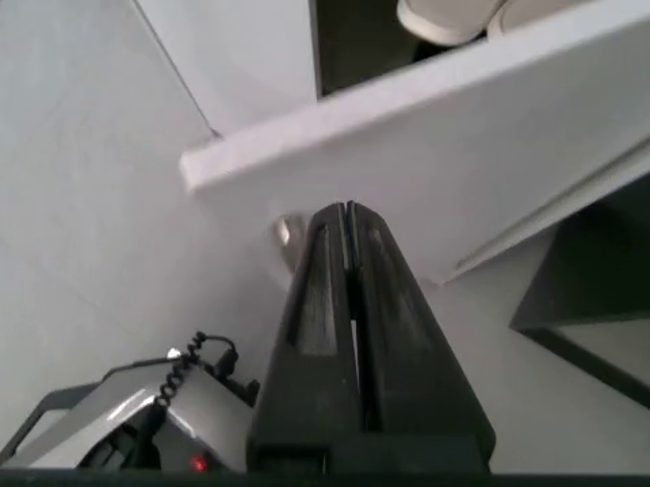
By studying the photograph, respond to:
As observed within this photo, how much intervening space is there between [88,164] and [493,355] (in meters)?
0.98

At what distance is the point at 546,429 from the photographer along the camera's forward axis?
0.83 metres

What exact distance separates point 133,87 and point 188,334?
0.61 m

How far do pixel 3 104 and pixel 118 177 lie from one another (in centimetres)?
39.8

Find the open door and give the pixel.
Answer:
[466,129]

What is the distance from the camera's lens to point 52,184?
1031 mm

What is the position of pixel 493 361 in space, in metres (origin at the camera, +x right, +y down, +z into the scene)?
(0.322, 0.227, 0.857)

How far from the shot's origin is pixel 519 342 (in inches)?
33.95

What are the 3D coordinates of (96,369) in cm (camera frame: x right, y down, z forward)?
(-50.5, 28.0, 96.7)

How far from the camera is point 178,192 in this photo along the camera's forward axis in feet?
3.24

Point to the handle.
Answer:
(285, 233)

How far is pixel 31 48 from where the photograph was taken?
112.0 centimetres

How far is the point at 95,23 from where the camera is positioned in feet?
3.62

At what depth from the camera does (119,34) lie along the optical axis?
3.568ft

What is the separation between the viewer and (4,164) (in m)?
1.06

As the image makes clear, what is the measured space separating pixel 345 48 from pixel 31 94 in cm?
88.6
